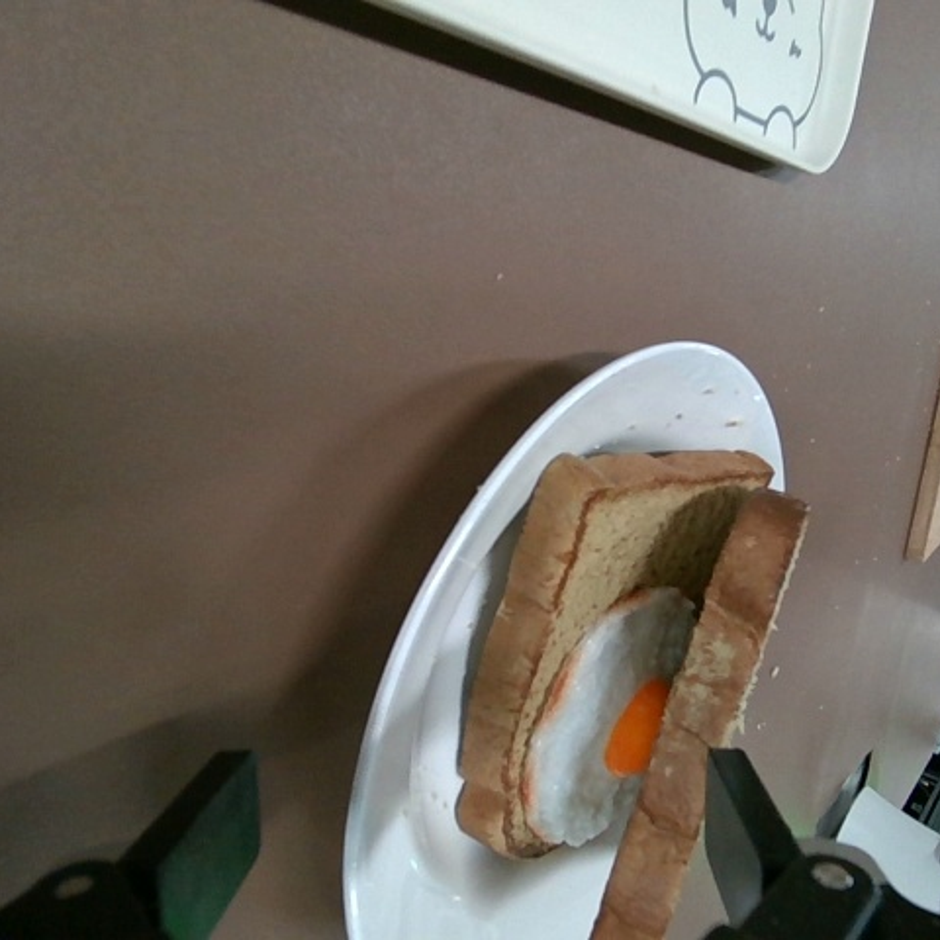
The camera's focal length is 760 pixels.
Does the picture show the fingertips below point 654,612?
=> Yes.
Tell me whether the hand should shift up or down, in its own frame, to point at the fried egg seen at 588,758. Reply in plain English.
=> For pointing at the fried egg seen at 588,758, the required vertical shift in gripper coordinates is down.
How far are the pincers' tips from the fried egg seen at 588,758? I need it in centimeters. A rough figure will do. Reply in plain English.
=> From the fingertips, the distance to the fried egg seen at 588,758 comes to 8 centimeters.
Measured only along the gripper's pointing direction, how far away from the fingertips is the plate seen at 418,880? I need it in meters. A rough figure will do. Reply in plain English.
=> Depth-wise, along the approach, the plate seen at 418,880 lies in front of the fingers by 0.04 meters.
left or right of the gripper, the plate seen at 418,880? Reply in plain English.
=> From the hand's current position, the plate seen at 418,880 is to the left.
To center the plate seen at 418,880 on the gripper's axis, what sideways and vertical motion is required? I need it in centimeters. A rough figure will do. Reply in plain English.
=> Aligning the claw with the plate seen at 418,880 in the gripper frame takes 2 centimeters to the left and 5 centimeters down.
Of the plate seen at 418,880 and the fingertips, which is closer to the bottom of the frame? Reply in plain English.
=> The plate seen at 418,880 is nearer the bottom of the frame than the fingertips.
